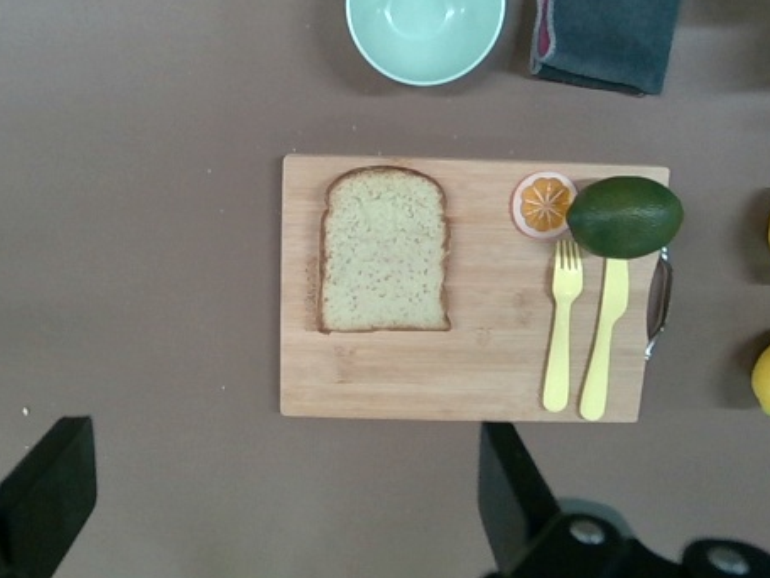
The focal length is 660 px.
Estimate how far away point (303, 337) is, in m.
0.582
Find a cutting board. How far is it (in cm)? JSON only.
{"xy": [473, 372], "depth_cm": 58.7}
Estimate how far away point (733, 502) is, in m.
0.625
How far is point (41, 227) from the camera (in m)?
0.577
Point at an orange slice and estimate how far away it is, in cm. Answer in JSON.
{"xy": [541, 203], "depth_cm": 55.2}
